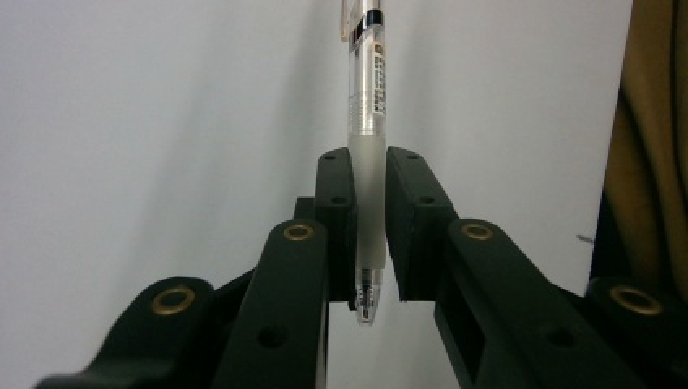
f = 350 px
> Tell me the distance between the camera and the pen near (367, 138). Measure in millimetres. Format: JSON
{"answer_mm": 105}
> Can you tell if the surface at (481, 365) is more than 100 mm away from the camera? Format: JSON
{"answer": false}
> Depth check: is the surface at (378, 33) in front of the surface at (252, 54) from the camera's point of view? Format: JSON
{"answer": true}
